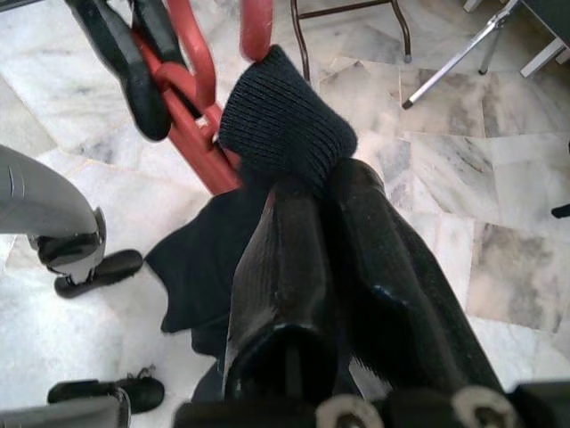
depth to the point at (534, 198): 119.4cm.
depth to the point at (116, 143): 100.1cm.
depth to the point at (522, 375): 94.5cm.
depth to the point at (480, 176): 118.5cm.
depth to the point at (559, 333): 101.4cm.
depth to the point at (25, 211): 37.8cm.
